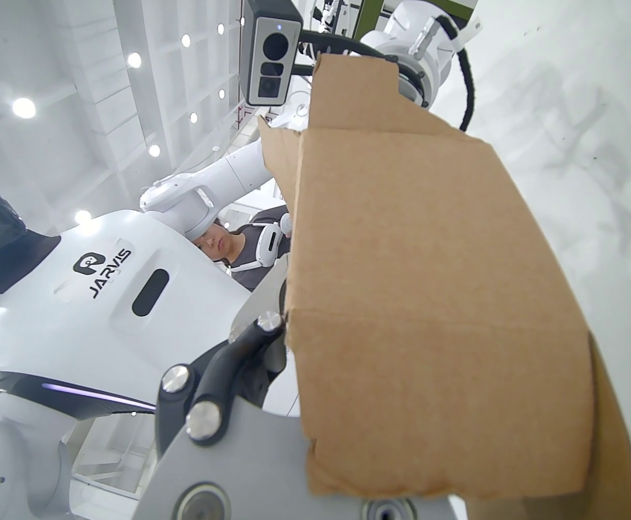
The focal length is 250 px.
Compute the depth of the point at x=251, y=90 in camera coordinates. About 17.8 cm.
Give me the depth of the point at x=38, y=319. About 24.2 cm.
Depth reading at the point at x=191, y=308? About 34.1 cm.
